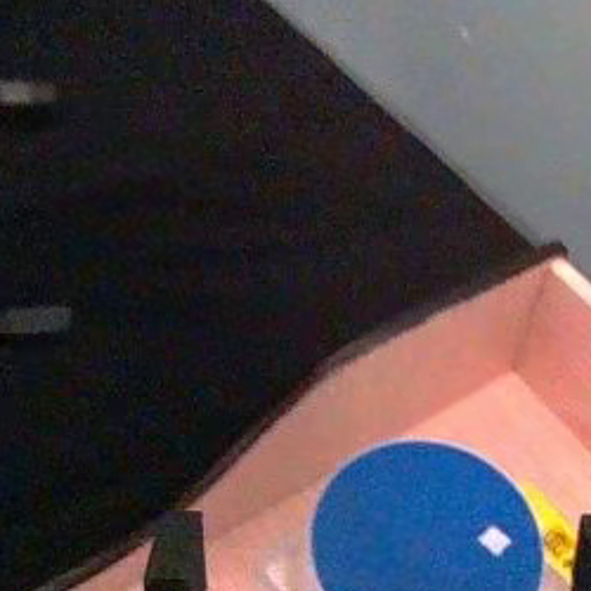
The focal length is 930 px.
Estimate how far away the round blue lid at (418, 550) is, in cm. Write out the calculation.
Actual span ~ 5.0 cm
Opposite edges: (313, 550), (540, 550)
Apparent span = 540 - 313 = 227 px
Distance = focal length * actual span / apparent span = 930 * 5.0 / 227 = 20.5 cm
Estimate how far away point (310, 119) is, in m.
0.529
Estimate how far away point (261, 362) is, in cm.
40.9
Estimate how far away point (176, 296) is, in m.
0.431
